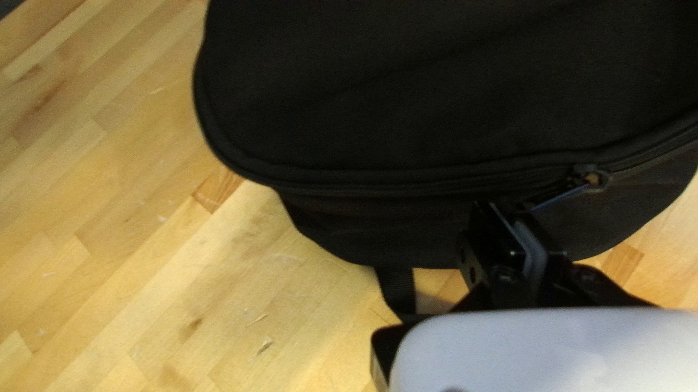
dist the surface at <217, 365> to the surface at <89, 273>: 0.13 metres.
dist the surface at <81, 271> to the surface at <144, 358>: 0.09 metres.
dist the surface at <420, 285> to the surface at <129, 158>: 0.27 metres.
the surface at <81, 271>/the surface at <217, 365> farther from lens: The surface at <81, 271>.
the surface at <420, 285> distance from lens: 0.26 metres.
